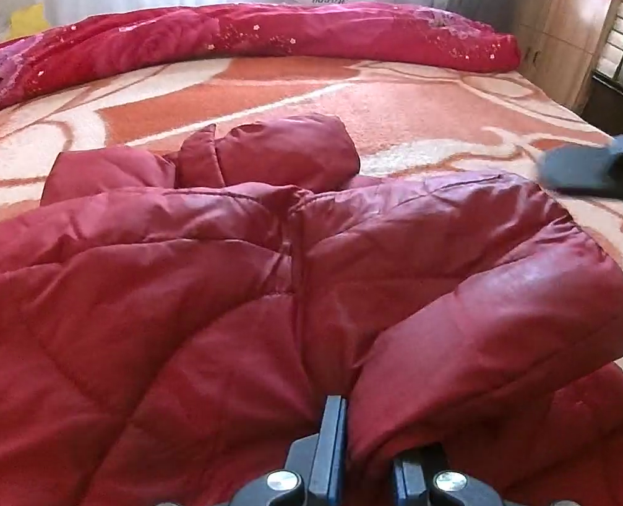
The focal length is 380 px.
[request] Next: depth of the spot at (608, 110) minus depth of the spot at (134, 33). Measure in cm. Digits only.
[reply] 71.5
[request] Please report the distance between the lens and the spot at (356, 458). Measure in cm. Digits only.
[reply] 8.8
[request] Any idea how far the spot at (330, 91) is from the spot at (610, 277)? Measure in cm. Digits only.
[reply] 53.2
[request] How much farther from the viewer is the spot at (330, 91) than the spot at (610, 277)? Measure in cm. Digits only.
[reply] 46.3
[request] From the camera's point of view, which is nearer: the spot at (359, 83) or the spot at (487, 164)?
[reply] spot at (487, 164)
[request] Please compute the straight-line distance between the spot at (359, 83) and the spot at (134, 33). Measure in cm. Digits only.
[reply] 48.7
